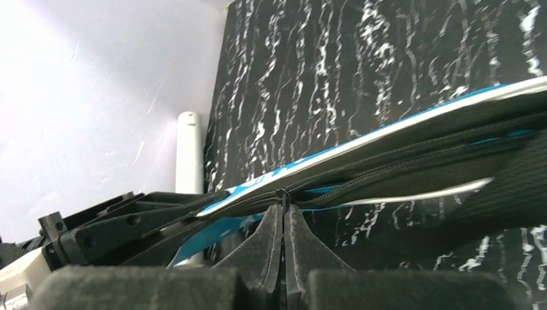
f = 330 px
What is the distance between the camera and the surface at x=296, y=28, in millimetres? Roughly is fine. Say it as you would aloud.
seven hundred eight millimetres
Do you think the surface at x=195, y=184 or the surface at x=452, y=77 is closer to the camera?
the surface at x=452, y=77
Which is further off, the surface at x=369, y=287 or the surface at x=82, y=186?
the surface at x=82, y=186
